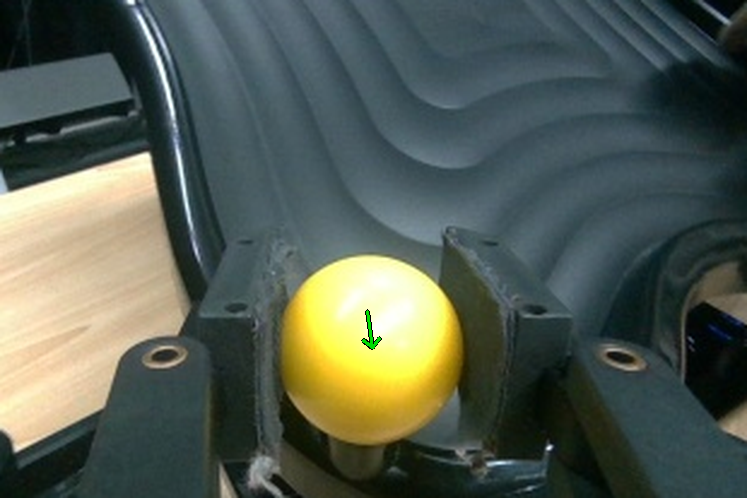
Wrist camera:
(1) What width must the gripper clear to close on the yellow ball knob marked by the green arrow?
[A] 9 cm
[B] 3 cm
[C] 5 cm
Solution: [B] 3 cm
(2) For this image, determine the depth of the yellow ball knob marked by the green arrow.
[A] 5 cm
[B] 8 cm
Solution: [B] 8 cm
